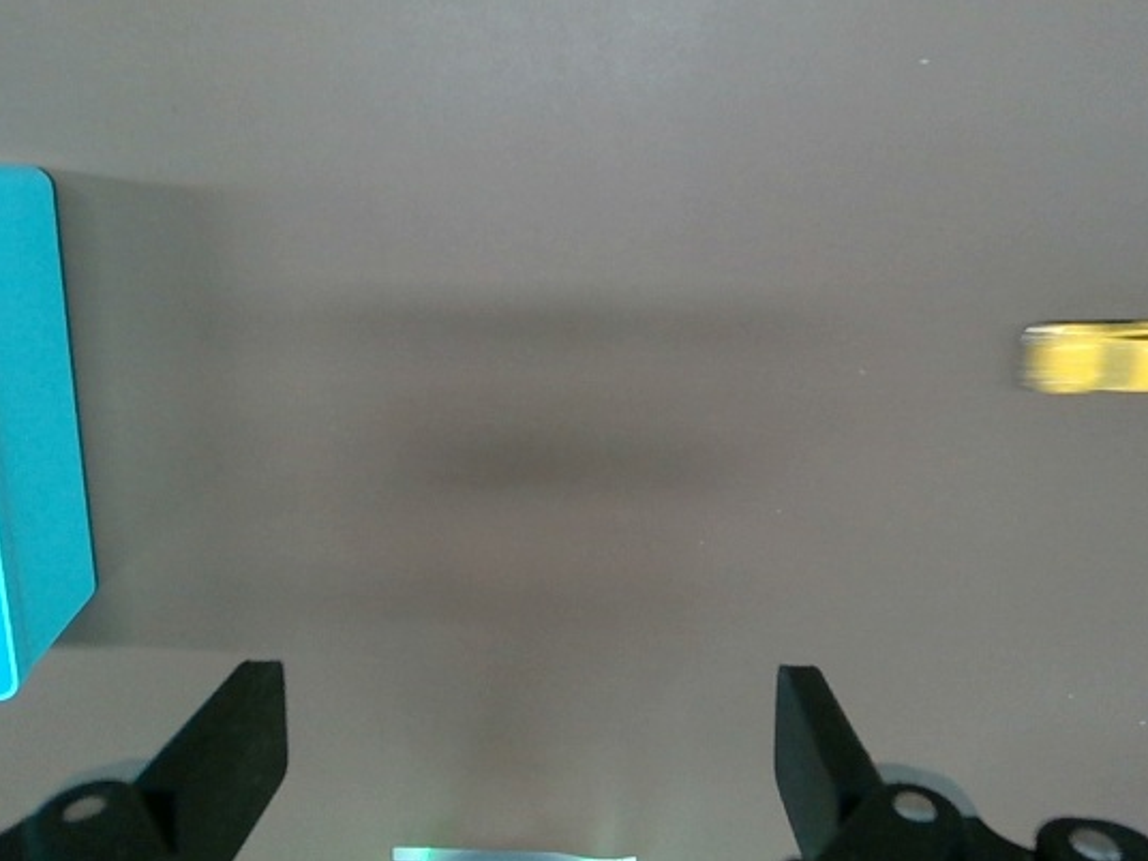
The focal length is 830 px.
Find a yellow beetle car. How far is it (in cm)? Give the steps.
Location: (1101, 354)
Endpoints: (1121, 322), (1121, 390)
Size in pixels = 390 - 322 = 68 px
Real size: about 4.5 cm
Depth = focal length * real size / size in pixels = 830 * 4.5 / 68 = 54.9 cm
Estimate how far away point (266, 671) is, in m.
0.14
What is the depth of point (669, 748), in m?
0.63
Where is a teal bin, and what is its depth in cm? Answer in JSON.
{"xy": [7, 613], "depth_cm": 49.1}
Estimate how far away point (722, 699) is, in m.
0.62
